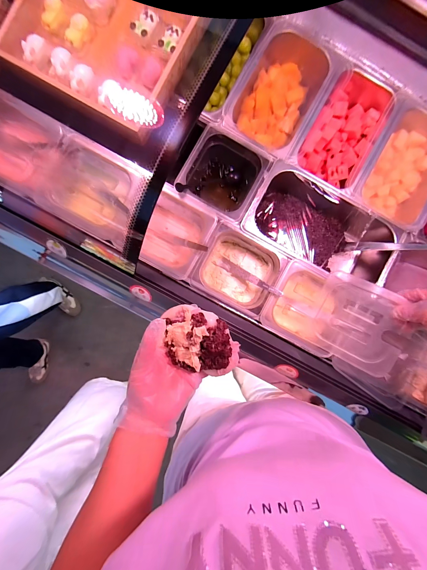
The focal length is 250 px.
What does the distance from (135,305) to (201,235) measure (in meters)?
0.243

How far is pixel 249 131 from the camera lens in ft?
1.893

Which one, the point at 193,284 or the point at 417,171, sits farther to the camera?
the point at 417,171

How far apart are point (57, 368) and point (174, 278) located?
122.8cm

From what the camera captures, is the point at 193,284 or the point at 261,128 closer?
the point at 193,284

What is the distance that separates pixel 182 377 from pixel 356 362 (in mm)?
376

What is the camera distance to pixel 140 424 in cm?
31.1

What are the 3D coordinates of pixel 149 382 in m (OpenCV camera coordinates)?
(-0.080, 0.123, 0.312)

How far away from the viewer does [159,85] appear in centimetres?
46.5

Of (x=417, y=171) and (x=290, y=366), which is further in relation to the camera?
(x=417, y=171)

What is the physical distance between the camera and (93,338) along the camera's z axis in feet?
4.434

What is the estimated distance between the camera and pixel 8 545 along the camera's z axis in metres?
0.497

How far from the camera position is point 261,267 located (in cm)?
58.4

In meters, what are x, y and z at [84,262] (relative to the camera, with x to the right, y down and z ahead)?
(-0.273, -0.048, 0.526)

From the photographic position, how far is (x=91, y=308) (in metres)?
1.328

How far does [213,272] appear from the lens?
59.8 cm

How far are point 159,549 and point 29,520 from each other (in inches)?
23.45

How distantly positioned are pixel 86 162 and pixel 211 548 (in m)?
0.609

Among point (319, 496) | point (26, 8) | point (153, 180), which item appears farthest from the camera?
point (26, 8)

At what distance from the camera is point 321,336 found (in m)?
0.535

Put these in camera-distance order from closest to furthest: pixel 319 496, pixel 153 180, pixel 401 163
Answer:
1. pixel 319 496
2. pixel 153 180
3. pixel 401 163

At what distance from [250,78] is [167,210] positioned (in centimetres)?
33.6

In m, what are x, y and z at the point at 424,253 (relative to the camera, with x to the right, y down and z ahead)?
(0.587, -0.087, 0.687)
